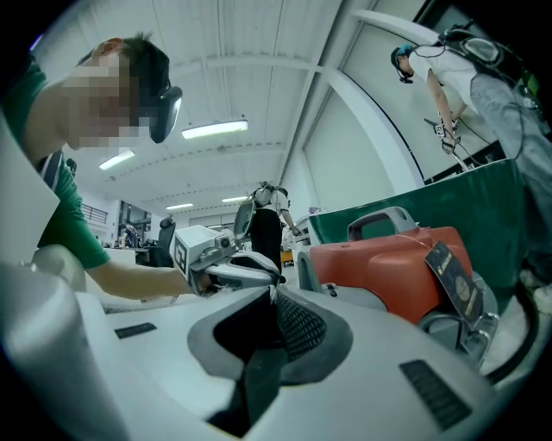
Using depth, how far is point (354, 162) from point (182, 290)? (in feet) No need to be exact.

6 ft

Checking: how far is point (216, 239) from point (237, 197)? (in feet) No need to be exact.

15 ft

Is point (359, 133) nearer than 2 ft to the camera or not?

no

